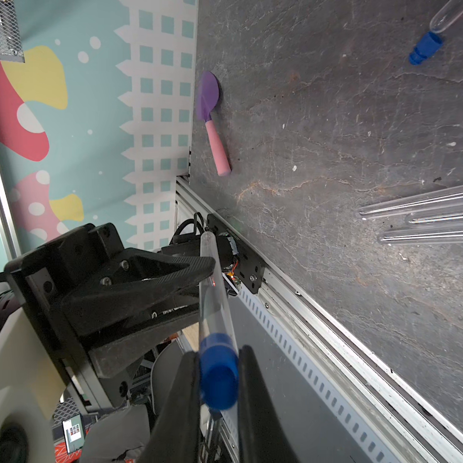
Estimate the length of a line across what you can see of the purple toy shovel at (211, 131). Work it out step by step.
True span: about 20.7 cm
Opposite edges: (203, 72), (218, 174)
Apparent span = sqrt((218 - 203)^2 + (174 - 72)^2) = 103 px
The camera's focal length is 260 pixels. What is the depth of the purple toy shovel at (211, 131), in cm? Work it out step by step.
Depth = focal length * true span / apparent span = 260 * 20.7 / 103 = 52.3 cm
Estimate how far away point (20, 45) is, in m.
0.393
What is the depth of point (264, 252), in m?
0.455
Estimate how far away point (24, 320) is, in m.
0.135
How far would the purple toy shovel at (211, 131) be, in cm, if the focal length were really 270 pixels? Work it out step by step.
Depth = focal length * true span / apparent span = 270 * 20.7 / 103 = 54.3 cm
